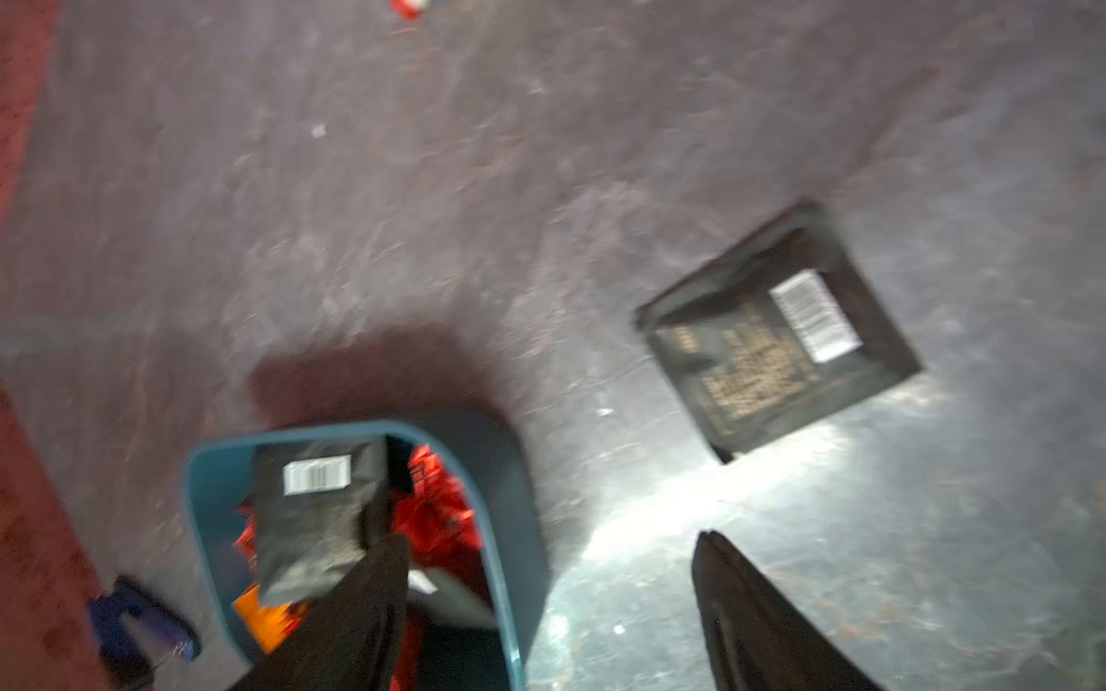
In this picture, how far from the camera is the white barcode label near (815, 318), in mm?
I'd estimate 168mm.
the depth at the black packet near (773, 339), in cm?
About 17.5cm from the camera.
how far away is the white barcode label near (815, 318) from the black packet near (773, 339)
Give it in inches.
About 0.7in apart.
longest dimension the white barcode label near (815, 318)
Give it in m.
It measures roughly 0.038m.
